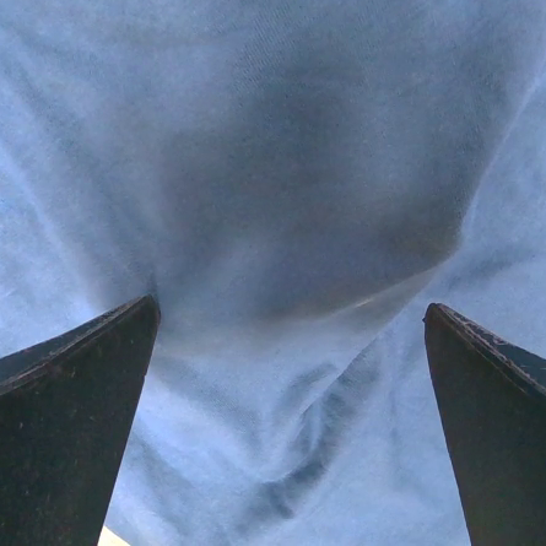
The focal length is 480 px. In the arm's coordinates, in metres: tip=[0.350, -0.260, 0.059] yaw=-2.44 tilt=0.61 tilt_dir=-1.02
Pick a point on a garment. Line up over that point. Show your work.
Garment: at (304, 150)
Spot straight below the gripper: (287, 303)
Error right in the image ≈ 0.005 m
Error up in the image ≈ 0.049 m
Image right, in the arm's axes = (cos(yaw), sin(yaw)) = (cos(-2.44), sin(-2.44)) = (-0.764, -0.645)
Image up, in the arm's axes = (-sin(yaw), cos(yaw)) = (0.645, -0.764)
Move = error right * image right + error up * image up = 0.005 * (-0.764, -0.645) + 0.049 * (0.645, -0.764) = (0.028, -0.041) m
Goal = tip + move = (0.350, -0.260) + (0.028, -0.041) = (0.378, -0.301) m
Length of the move = sqrt(0.028^2 + (-0.041)^2) = 0.050 m
Lined up already (within 0.02 m)? 0.050 >= 0.02, so no
